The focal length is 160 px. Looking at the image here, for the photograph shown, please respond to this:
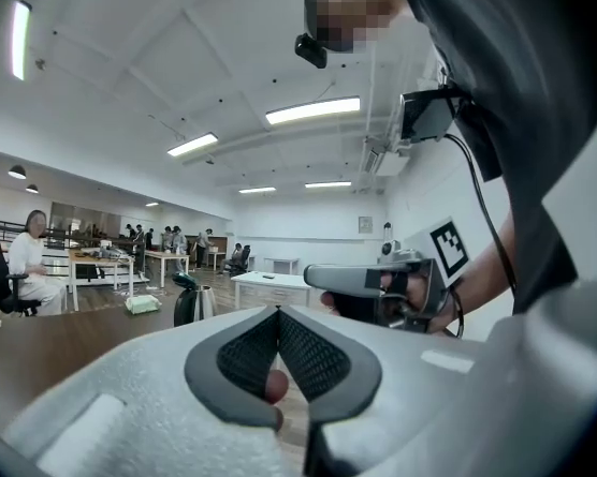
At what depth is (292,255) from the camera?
559.0 centimetres

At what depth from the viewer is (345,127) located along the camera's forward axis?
8.996ft

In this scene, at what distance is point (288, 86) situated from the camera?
6.525 feet

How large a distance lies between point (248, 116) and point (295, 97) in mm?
1026

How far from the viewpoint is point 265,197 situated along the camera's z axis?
19.061 ft

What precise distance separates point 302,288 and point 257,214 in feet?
15.496

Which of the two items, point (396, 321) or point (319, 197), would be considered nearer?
point (396, 321)

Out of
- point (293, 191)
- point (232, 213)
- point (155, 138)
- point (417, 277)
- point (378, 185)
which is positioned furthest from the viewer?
point (232, 213)

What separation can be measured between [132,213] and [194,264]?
3.150 metres

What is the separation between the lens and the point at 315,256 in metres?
5.440

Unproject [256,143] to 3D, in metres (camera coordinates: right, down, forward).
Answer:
(-0.915, -2.142, 3.178)

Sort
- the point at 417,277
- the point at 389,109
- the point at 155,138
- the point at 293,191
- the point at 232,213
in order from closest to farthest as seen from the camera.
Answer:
the point at 417,277
the point at 389,109
the point at 155,138
the point at 293,191
the point at 232,213

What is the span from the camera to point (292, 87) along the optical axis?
200.7 centimetres

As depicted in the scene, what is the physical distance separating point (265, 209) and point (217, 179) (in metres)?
2.048

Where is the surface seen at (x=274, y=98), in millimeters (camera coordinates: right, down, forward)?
(-361, -2439, 2212)

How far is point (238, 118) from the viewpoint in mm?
2616

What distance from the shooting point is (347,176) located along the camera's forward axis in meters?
4.573

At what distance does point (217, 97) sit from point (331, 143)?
8.283 feet

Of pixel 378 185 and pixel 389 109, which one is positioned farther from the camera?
pixel 378 185

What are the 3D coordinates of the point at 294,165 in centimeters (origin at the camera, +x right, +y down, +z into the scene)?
(-8.0, -206.0, 429.8)

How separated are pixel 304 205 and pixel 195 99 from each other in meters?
4.314

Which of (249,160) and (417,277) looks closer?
(417,277)

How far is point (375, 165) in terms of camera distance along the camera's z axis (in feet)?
10.589
